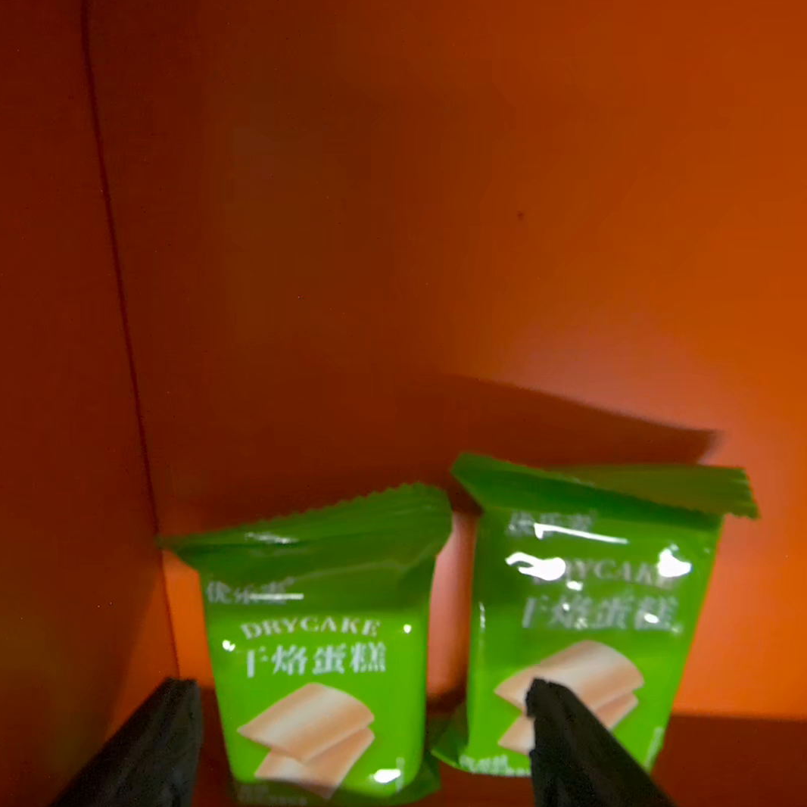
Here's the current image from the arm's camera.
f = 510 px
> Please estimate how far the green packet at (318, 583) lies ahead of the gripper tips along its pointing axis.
1.0 centimetres
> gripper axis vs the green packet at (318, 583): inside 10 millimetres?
no
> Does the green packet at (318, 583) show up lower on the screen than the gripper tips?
no
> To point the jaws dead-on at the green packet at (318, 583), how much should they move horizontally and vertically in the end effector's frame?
left by 0.9 centimetres, up by 2.2 centimetres
